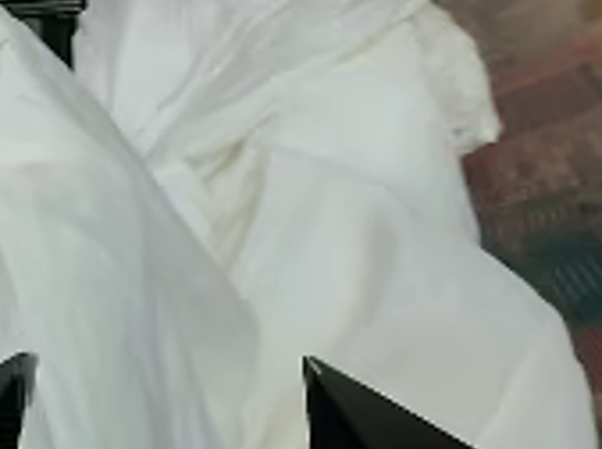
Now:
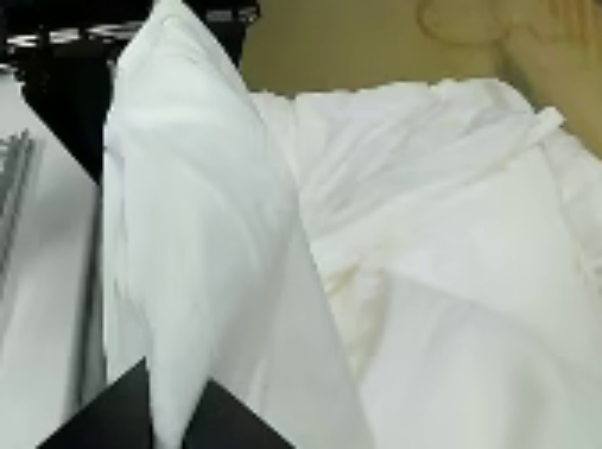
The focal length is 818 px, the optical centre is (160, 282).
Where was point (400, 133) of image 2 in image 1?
[284, 13]
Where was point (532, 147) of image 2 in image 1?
[402, 22]
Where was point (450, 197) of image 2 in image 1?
[329, 72]
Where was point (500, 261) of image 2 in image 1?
[373, 129]
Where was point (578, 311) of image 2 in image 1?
[440, 171]
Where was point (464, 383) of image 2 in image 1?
[333, 235]
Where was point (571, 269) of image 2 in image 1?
[435, 133]
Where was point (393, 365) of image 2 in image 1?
[272, 224]
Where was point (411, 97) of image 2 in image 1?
out of view
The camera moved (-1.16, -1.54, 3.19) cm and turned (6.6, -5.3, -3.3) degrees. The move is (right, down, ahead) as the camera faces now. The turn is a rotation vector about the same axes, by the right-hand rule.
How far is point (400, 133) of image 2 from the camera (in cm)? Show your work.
In image 1: (284, 13)
Lens distortion: small
Corrected for the turn = (284, 13) rotated by (-6.6, 5.3, 3.3) degrees = (370, 120)
Parallax in x = 370 − 400 = -30 px
Pixels from centre = 370 − 160 = 210 px
Depth = (focal length × move right − pixels from centre × move ahead) / parallax = (818 × (-1.16) − 210 × 3.19) / (-30) = (-948.88 − 669.9) / (-30) = -1618.78 / (-30) = 54.0 cm
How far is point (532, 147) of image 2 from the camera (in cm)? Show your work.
In image 1: (402, 22)
Lens distortion: small
Corrected for the turn = (402, 22) rotated by (-6.6, 5.3, 3.3) degrees = (491, 132)
Parallax in x = 491 − 532 = -41 px
Pixels from centre = 491 − 160 = 331 px
Depth = (focal length × move right − pixels from centre × move ahead) / parallax = (818 × (-1.16) − 331 × 3.19) / (-41) = (-948.88 − 1055.89) / (-41) = -2004.77 / (-41) = 48.9 cm
